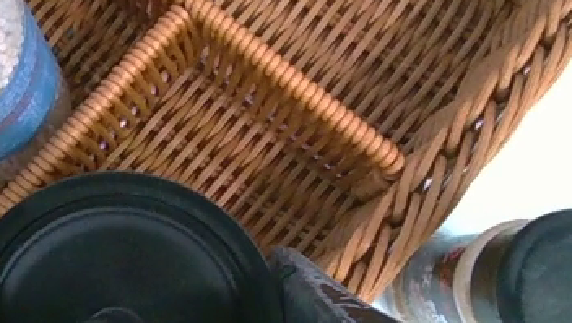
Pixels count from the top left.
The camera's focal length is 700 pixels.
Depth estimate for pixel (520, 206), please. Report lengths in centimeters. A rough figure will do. roughly 29 centimeters
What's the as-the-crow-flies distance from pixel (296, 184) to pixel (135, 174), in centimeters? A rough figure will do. roughly 16 centimeters
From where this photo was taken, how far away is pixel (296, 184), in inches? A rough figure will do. roughly 11 inches
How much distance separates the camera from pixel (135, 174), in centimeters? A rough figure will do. roughly 13 centimeters
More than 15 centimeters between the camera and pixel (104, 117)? yes
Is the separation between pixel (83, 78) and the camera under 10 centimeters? no
